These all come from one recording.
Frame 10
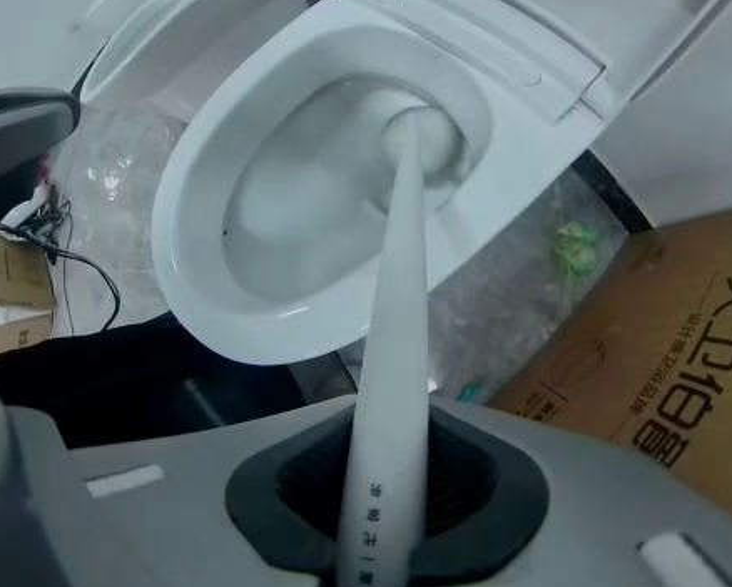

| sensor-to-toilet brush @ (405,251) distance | 116 mm. |
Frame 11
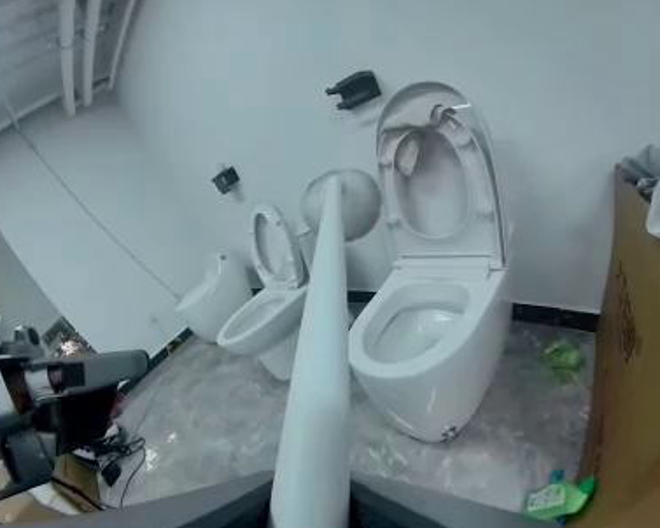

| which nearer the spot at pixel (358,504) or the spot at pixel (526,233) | The spot at pixel (358,504). |
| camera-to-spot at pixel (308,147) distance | 1334 mm. |
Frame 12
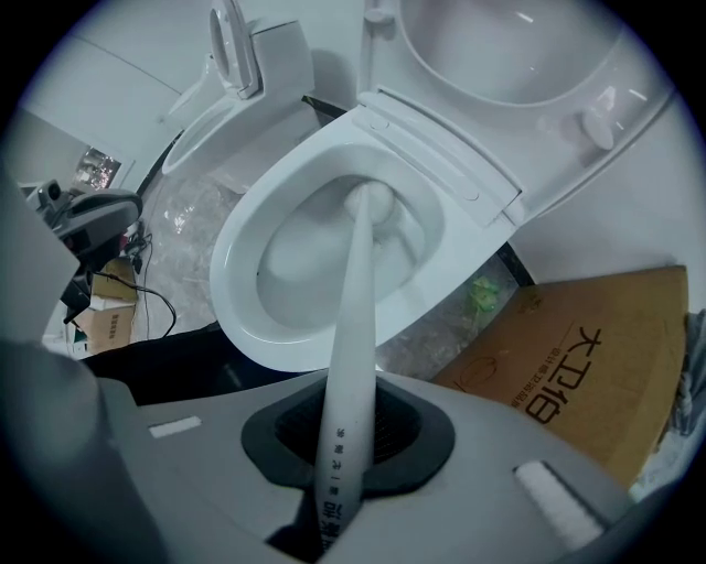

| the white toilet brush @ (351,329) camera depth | 96 mm. |
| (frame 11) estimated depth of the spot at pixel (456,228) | 833 mm. |
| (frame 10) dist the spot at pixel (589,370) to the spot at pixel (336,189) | 579 mm. |
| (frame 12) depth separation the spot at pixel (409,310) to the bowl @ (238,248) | 46 mm. |
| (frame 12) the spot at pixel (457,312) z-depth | 595 mm. |
